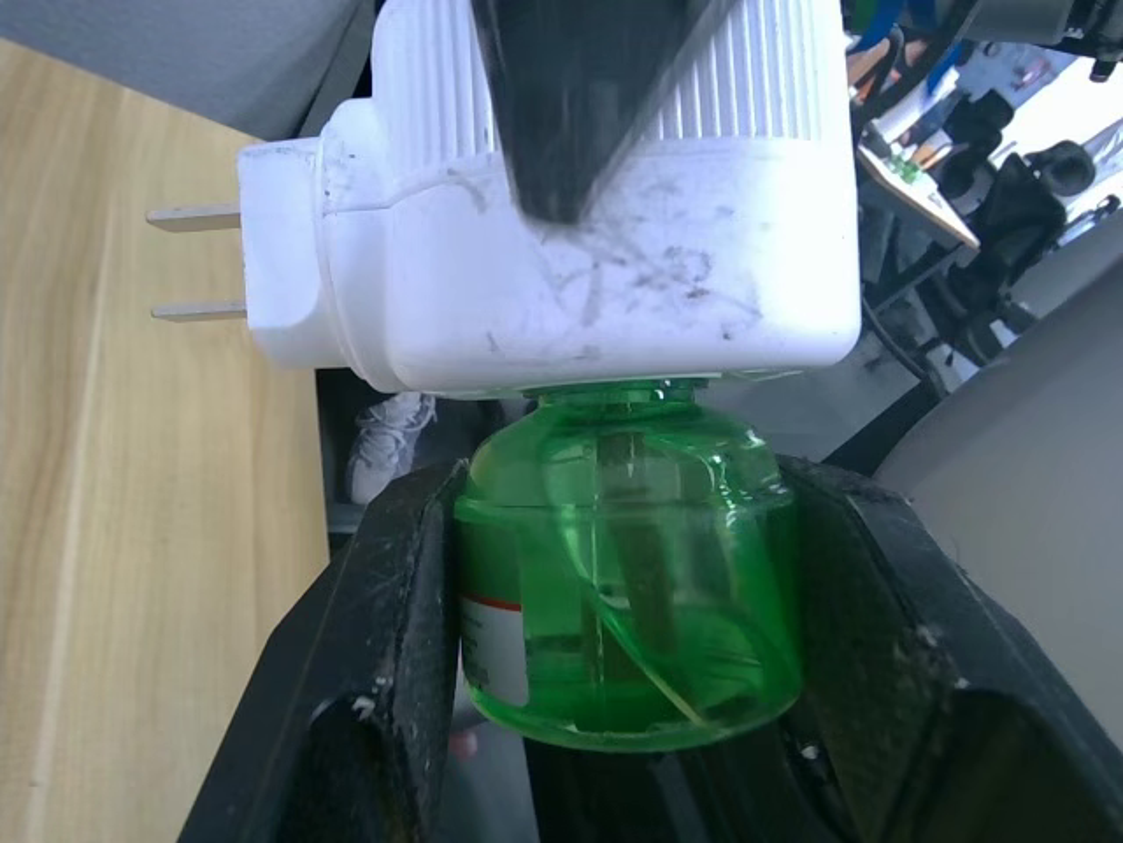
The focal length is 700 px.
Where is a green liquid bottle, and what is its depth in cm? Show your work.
Pixel: (622, 564)
Endpoints: (459, 575), (796, 560)
Size in the image = √((796 - 459)² + (575 - 560)²) = 337 px
Physical size ≈ 3.9 cm
Depth = focal length × physical size / size in the image = 700 × 3.9 / 337 = 8.1 cm
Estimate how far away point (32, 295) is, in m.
0.301
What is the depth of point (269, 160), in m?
0.082
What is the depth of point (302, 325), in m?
0.079
